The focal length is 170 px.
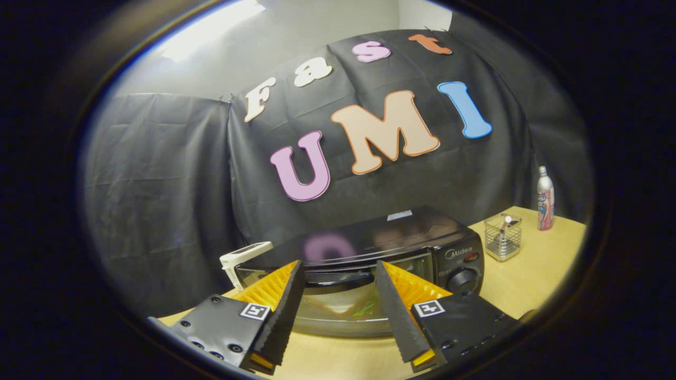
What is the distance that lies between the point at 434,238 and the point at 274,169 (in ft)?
2.56

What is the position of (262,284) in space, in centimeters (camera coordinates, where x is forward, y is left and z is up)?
(9.9, 5.8, -7.2)

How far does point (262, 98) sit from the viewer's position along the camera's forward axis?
2.606ft

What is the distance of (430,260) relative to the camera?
0.13 metres

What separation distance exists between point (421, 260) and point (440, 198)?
51.3cm

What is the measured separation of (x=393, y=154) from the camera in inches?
23.46

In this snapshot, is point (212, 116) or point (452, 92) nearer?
point (452, 92)

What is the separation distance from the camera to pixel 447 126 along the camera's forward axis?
0.52 metres

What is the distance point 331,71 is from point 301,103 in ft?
0.83

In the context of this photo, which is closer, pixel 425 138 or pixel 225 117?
pixel 425 138

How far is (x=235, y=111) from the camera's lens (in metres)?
0.87

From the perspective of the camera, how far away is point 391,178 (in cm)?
61.2

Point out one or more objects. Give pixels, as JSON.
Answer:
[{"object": "glass door", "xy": [338, 309]}, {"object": "white-and-pink bottle", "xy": [545, 200]}, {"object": "clear square holder", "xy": [503, 238]}]

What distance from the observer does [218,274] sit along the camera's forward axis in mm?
604

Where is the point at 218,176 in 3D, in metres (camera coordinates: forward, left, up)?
(0.793, 0.704, 0.137)

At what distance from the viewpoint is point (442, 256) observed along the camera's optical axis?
126 millimetres

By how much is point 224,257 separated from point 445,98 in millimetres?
1068

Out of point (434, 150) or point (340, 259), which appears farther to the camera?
point (434, 150)
